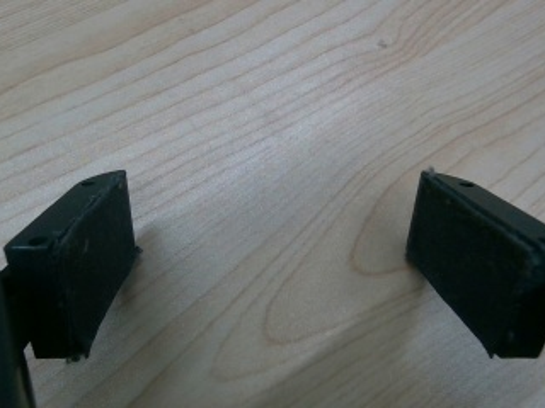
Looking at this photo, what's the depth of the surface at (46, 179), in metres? 0.108 metres.
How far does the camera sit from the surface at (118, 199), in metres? 0.083 metres.
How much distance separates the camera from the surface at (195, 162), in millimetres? 114 millimetres.
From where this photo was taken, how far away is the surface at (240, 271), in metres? 0.104 metres.
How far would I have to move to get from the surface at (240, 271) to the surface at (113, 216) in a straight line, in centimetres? 3.9 centimetres.
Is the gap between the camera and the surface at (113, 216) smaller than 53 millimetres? No.
